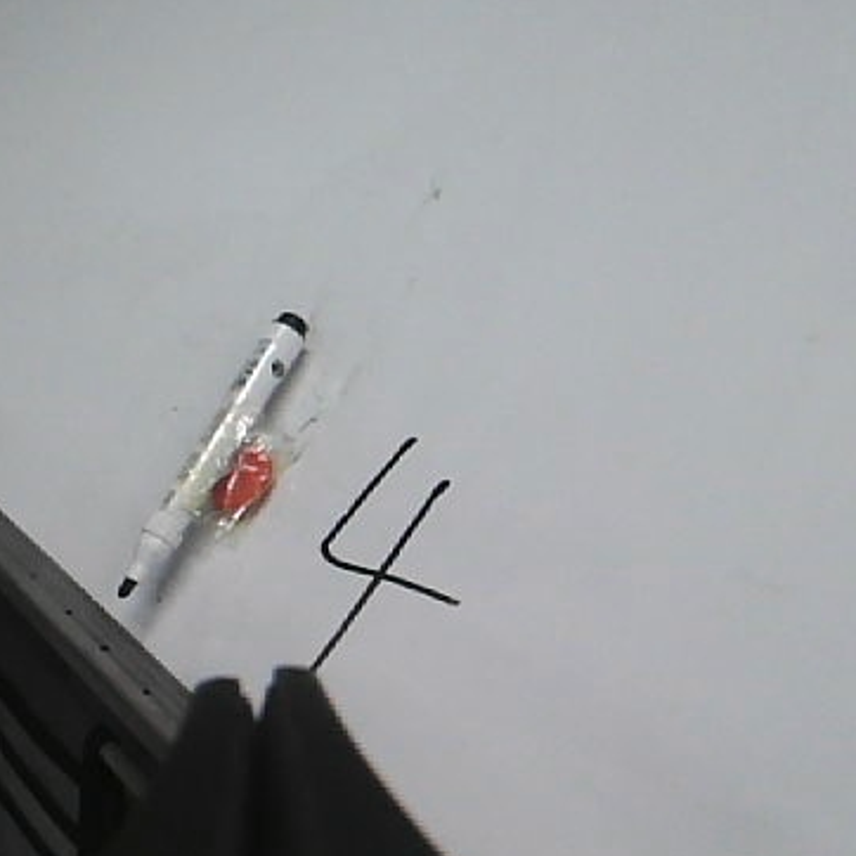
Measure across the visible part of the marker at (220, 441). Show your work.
Actual size ~ 13.5 cm
Endpoints: (123, 596), (298, 318)
Apparent size = sqrt((298 - 123)**2 + (596 - 318)**2) = 328 px
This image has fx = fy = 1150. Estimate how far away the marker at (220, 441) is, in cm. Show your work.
Depth = focal length * actual size / apparent size = 1150 * 13.5 / 328 = 47.3 cm
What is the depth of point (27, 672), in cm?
53.6
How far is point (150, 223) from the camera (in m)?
0.591
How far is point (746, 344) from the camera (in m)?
0.362
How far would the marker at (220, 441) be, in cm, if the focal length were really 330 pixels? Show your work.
Depth = focal length * actual size / apparent size = 330 * 13.5 / 328 = 13.6 cm
